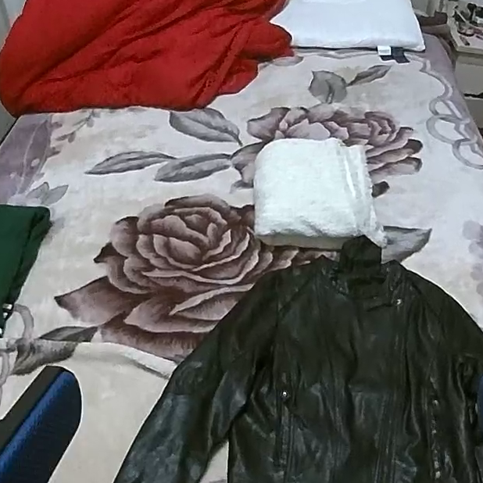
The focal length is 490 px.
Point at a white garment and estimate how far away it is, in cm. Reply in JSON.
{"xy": [311, 188], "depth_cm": 102.9}
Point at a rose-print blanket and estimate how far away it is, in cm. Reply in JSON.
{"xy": [150, 248], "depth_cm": 103.1}
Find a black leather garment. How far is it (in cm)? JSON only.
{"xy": [337, 379], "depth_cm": 82.7}
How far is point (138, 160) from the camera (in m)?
1.233
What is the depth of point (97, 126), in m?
1.349
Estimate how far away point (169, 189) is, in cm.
116.2
